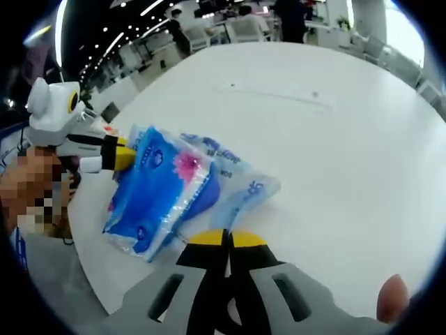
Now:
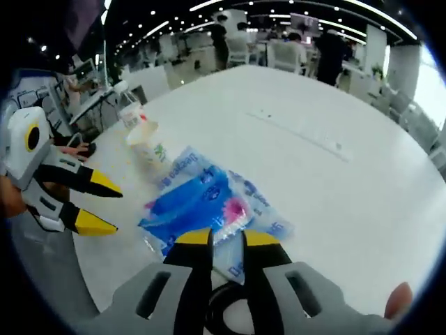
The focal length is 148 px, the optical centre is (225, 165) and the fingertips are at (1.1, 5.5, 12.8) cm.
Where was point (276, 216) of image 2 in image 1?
[252, 173]
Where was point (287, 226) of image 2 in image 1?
[269, 182]
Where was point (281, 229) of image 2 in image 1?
[261, 188]
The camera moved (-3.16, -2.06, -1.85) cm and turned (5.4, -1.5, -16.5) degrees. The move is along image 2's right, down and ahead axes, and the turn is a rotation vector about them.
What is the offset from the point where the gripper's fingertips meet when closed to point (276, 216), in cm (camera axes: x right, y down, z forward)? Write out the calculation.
Same point in image 1: (252, 173)
Lens distortion: too large to triangulate
Estimated depth ≈ 19.0 cm
Right of the camera ≈ 7.1 cm
Down from the camera ≈ 7.2 cm
From the fingertips = (right, down, depth) - fingertips = (7.1, 7.2, 19.0) - (1.1, 5.5, 12.8) = (6.0, 1.7, 6.2) cm
Between the fingers? no
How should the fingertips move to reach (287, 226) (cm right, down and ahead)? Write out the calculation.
Same point in image 1: (269, 182)
Lens distortion: too large to triangulate
Estimated depth ≈ 17.3 cm
Right of the camera ≈ 8.2 cm
Down from the camera ≈ 8.2 cm
From the fingertips = (right, down, depth) - fingertips = (8.2, 8.2, 17.3) - (1.1, 5.5, 12.8) = (7.1, 2.7, 4.5) cm
Between the fingers? no
